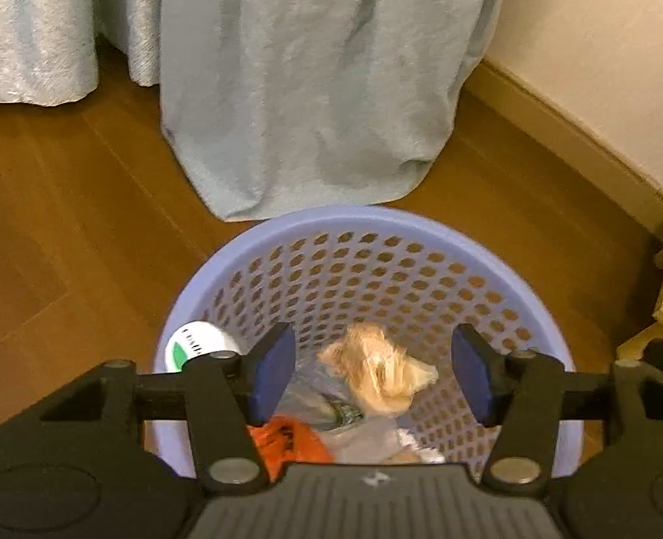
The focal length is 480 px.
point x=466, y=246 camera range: 29.1 centimeters
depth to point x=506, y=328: 29.3 centimeters
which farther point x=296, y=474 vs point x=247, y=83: point x=247, y=83
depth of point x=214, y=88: 47.1 centimeters
